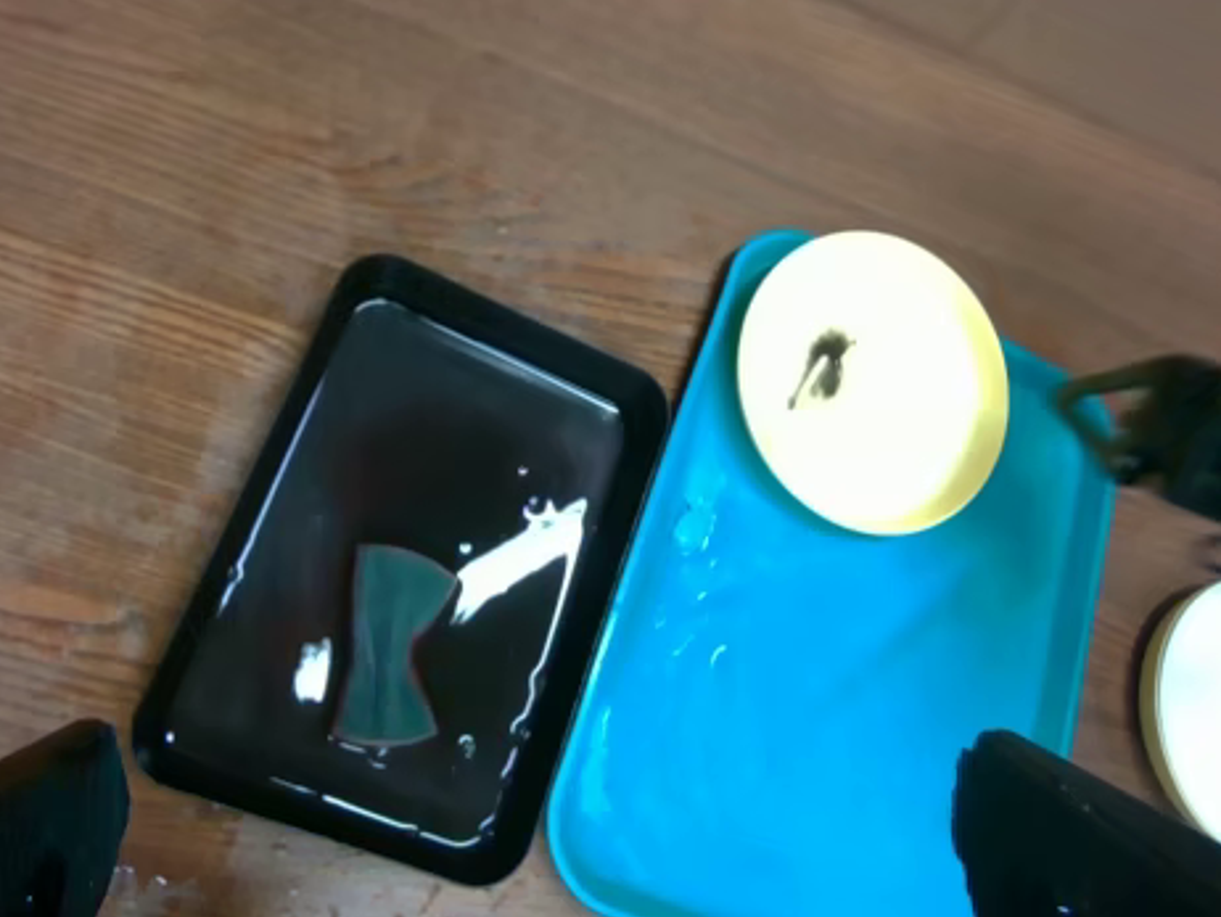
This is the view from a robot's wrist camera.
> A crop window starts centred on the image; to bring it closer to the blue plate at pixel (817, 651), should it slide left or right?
right
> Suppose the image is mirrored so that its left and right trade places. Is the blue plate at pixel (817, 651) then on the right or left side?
left
